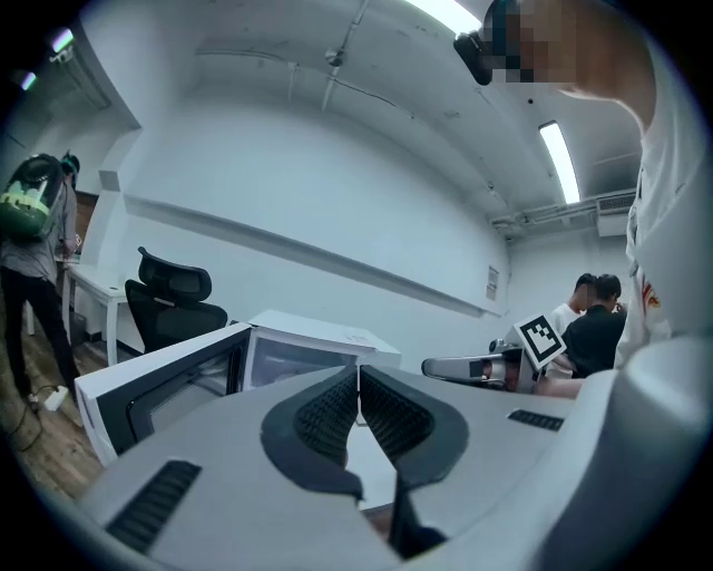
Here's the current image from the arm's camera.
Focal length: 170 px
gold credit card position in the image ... Gold credit card not visible.
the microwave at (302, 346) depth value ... 0.41 meters.
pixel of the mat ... Not in this picture.
